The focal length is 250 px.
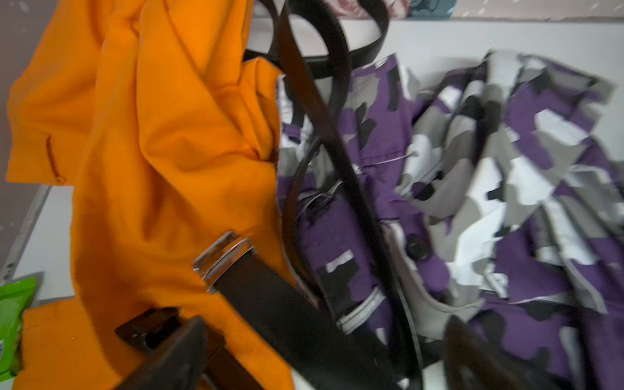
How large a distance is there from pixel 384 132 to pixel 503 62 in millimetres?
183

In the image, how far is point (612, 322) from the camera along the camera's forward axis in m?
0.228

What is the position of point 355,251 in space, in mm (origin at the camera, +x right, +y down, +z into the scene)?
(39, 47, 219)

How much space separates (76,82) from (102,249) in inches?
7.49

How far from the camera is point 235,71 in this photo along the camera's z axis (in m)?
0.257

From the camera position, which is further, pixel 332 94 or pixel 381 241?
pixel 332 94

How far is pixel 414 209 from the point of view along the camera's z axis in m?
0.218

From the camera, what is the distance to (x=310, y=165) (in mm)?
269

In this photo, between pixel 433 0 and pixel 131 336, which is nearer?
pixel 131 336

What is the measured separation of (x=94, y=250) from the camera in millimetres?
195

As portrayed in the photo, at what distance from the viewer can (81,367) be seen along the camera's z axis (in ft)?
0.781

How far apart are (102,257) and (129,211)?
0.121 ft

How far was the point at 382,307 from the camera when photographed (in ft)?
0.700

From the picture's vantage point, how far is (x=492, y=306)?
0.250m

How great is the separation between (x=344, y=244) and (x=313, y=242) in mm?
28

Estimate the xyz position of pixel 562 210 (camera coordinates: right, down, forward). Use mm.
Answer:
(272, 16, 255)

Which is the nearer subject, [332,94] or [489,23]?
[332,94]

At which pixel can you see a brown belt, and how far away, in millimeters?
(231,375), 212 millimeters
